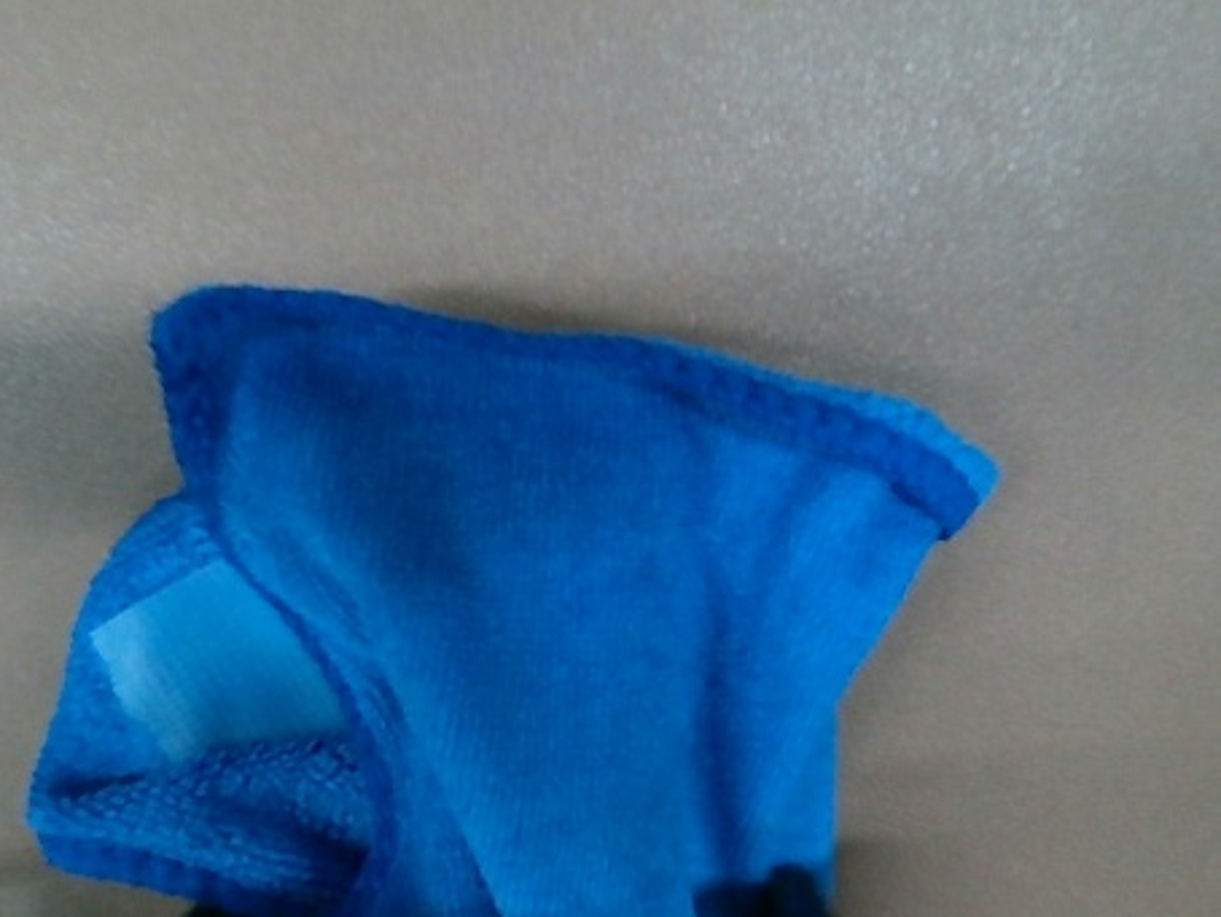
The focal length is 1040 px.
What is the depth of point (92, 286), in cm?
13.5
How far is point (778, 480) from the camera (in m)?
0.126
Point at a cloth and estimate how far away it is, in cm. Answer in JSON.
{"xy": [482, 641], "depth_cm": 11.8}
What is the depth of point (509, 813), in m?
0.119
